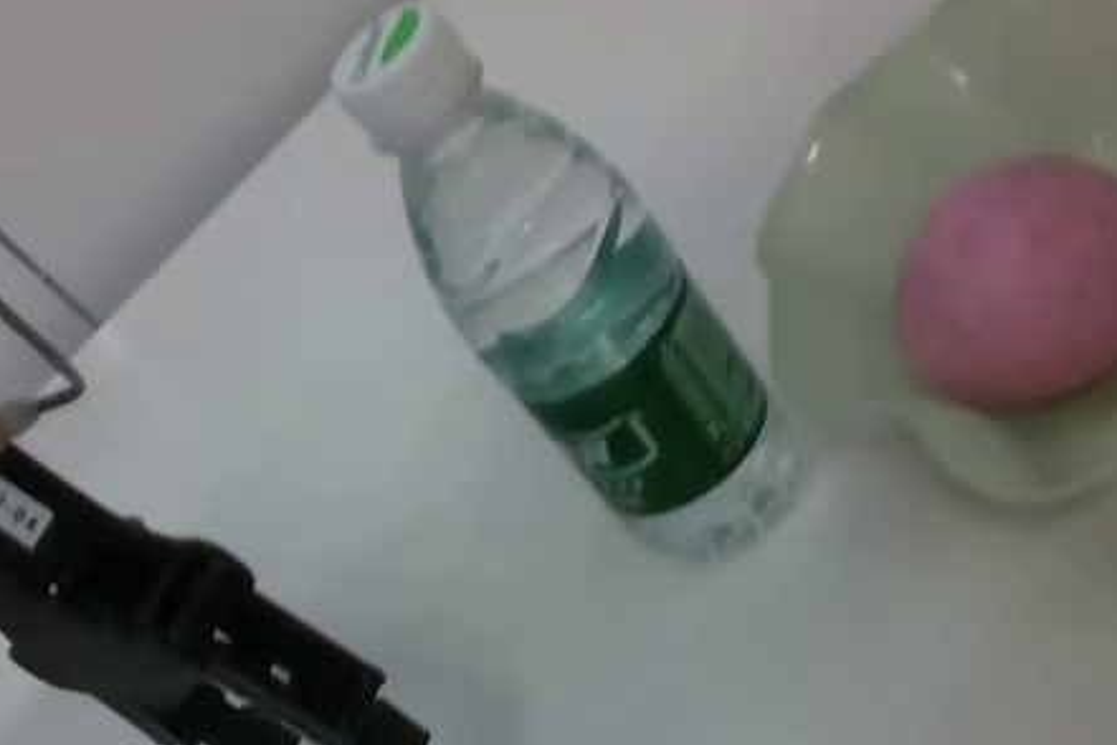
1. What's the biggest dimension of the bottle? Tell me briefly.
Approximately 178 millimeters.
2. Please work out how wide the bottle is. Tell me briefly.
Something like 58 millimeters.
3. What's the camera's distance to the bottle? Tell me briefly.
Maybe 390 millimeters.
